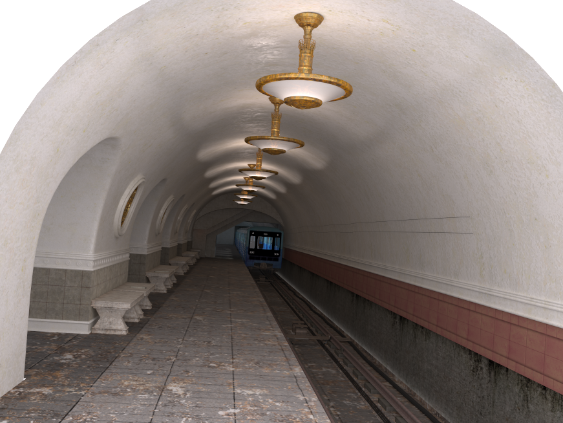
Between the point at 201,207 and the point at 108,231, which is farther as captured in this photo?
the point at 201,207

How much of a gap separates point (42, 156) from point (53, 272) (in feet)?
12.5

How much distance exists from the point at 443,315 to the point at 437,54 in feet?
15.5

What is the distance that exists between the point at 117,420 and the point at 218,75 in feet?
15.2

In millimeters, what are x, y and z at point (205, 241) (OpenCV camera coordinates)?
(-4661, 1839, 34923)

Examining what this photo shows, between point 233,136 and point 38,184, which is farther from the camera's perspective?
point 233,136

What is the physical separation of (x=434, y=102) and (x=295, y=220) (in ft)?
68.6

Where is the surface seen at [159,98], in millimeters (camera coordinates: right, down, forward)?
(-1589, -1466, 7466)

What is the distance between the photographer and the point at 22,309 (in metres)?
5.86

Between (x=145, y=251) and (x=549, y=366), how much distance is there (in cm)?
1073

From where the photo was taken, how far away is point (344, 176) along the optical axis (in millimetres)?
13745

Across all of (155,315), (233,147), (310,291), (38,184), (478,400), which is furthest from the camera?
(310,291)

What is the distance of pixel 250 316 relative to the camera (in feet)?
38.6

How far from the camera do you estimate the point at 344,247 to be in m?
17.1

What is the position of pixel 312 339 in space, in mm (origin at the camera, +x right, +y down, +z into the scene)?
(867, 3587, 15954)

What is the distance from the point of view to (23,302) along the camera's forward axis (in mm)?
5866

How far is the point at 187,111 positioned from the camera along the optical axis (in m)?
9.07

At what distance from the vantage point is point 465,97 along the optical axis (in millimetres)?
6400

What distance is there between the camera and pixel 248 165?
19252 mm

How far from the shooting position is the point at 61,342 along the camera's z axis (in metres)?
8.00

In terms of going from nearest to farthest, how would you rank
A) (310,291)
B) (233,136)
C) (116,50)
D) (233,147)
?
1. (116,50)
2. (233,136)
3. (233,147)
4. (310,291)

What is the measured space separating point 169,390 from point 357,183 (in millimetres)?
8097

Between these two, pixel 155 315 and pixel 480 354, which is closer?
pixel 480 354
